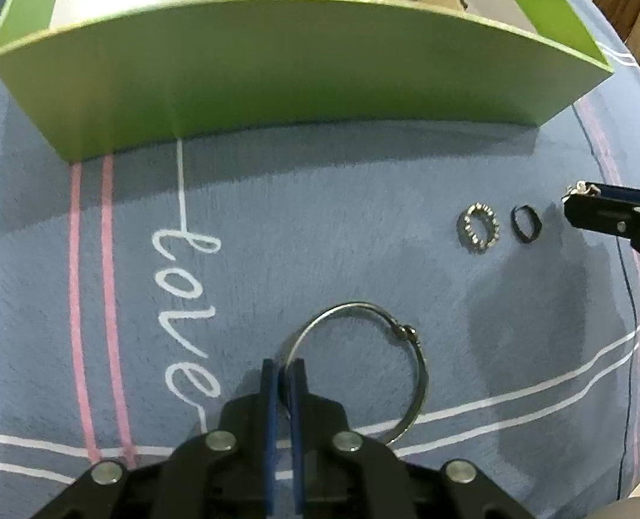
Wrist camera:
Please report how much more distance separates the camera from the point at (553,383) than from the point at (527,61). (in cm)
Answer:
approximately 3.6cm
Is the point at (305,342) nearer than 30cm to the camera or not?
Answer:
yes
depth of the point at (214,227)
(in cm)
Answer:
approximately 13.7cm
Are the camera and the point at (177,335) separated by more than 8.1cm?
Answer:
yes
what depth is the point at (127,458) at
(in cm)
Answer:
approximately 10.9cm
